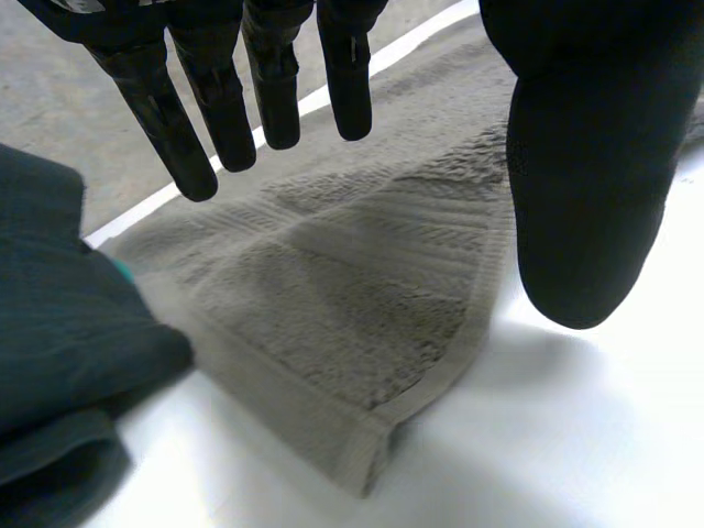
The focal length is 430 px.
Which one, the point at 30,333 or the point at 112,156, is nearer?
the point at 30,333

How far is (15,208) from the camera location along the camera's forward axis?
0.22 metres

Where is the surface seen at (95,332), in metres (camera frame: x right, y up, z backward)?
(-0.103, -0.026, -0.170)

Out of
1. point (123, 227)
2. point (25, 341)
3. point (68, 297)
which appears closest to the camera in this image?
point (25, 341)

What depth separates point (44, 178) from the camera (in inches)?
9.27

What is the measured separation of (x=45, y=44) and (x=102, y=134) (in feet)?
0.36

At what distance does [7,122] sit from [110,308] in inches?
17.71

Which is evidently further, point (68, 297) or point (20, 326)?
point (68, 297)

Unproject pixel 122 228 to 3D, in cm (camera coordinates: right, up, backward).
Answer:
(-27.8, 4.8, -51.7)

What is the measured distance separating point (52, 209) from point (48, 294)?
0.07m

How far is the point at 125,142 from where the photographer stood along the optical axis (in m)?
0.57

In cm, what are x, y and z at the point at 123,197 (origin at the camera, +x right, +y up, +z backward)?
(-30.9, 9.5, -57.8)

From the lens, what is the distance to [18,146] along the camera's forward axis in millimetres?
500

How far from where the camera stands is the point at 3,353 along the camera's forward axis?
0.474 ft

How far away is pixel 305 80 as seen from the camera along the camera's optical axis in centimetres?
72.1

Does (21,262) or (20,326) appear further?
(21,262)

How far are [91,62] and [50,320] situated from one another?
0.50 metres

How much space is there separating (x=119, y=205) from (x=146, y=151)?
3.23 inches

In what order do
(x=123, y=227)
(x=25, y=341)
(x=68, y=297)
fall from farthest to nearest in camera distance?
(x=123, y=227) > (x=68, y=297) > (x=25, y=341)

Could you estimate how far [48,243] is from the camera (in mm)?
218

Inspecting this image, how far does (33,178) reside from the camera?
231 millimetres

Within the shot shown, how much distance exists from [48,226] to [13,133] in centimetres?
38.2

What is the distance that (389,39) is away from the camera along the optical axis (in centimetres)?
81.6
